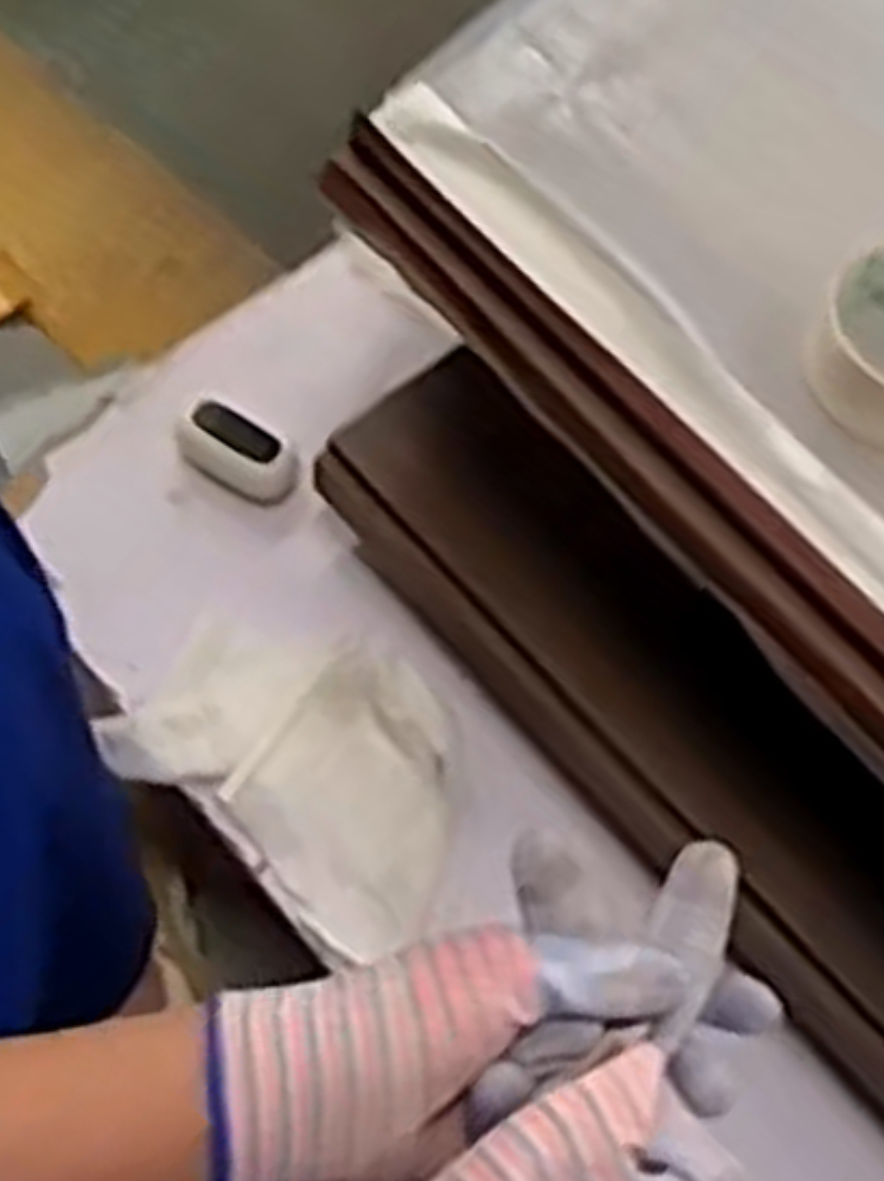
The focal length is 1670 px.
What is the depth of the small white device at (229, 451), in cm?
93.4
